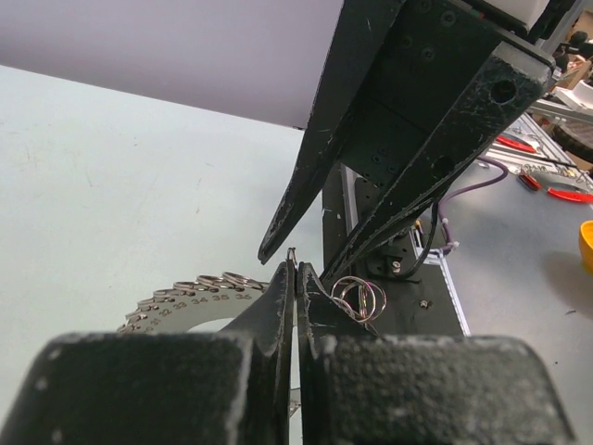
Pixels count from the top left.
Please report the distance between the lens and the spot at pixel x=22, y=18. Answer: 0.616 m
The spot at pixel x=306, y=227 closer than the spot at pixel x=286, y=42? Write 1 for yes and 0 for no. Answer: 1
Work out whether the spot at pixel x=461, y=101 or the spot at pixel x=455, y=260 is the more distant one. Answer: The spot at pixel x=455, y=260
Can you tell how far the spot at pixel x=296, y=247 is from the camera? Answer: 0.456 m
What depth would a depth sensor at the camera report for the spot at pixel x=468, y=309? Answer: 0.438 m
